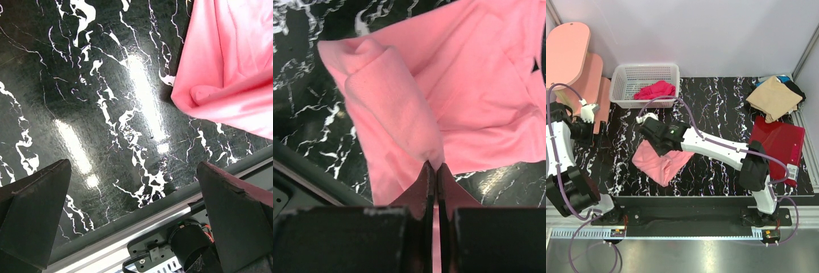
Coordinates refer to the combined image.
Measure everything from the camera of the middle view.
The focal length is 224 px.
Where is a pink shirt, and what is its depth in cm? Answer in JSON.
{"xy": [482, 102], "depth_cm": 26.7}
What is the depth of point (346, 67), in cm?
13.8
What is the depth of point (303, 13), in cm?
24.5
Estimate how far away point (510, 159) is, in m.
0.284
